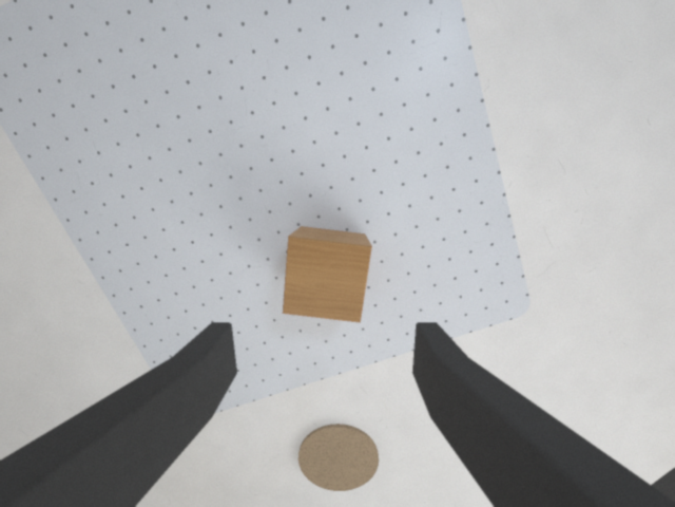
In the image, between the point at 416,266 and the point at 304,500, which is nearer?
the point at 416,266

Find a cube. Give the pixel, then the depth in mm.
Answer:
(326, 274), 174 mm

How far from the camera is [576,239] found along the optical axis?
22.1cm

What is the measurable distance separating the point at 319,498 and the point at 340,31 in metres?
0.457

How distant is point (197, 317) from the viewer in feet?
0.804

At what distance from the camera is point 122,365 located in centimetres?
25.9

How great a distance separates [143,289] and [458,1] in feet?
1.142

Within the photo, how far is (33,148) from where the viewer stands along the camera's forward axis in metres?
0.213

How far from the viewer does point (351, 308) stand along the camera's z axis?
17.9 centimetres

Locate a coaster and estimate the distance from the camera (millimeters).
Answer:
[339, 457], 275 millimeters

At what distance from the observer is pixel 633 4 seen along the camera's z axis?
0.599ft

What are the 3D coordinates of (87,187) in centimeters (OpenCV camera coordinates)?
(-21.5, -5.6, 22.0)

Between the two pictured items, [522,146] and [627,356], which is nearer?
[522,146]

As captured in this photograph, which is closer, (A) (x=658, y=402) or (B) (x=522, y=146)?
(B) (x=522, y=146)

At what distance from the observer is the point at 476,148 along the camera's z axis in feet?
0.676

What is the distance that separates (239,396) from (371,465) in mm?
160

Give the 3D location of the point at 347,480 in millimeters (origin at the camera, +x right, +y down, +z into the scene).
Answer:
(11, 249, 282)

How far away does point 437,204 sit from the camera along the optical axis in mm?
217

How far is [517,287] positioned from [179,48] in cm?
34.1
